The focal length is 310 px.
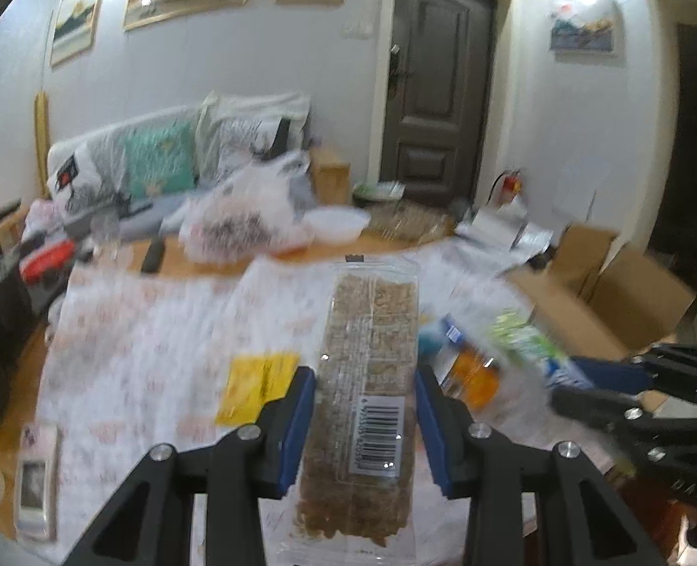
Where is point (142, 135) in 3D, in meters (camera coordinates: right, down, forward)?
(-1.111, -0.798, 1.224)

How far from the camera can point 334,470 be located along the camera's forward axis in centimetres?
9.6

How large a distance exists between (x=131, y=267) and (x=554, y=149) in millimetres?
2243

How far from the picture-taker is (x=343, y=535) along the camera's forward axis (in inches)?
3.29

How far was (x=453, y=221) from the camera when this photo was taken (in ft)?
2.261

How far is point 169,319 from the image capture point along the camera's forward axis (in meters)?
0.388

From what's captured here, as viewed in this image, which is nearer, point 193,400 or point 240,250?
point 193,400

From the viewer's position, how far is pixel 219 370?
1.031 feet

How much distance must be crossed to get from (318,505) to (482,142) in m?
2.554

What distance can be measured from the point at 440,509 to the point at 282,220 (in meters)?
0.480

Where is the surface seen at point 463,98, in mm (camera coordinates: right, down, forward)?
(844, -1404, 1875)

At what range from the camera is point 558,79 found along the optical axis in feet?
4.332

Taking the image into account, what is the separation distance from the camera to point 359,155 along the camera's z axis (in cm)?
177.9

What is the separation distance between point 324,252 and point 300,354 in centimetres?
27.1

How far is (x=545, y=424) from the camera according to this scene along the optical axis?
0.258 meters

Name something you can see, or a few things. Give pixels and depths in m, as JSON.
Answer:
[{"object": "crinkled plastic bag", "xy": [244, 221], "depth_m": 0.471}, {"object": "teal cushion", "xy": [159, 159], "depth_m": 1.266}, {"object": "white bowl", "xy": [337, 224], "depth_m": 0.641}, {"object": "desk", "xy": [129, 336], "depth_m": 0.345}, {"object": "dark door", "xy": [437, 92], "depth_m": 1.829}]

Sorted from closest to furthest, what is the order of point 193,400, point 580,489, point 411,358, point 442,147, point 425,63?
1. point 580,489
2. point 411,358
3. point 193,400
4. point 425,63
5. point 442,147

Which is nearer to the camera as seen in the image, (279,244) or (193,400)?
(193,400)
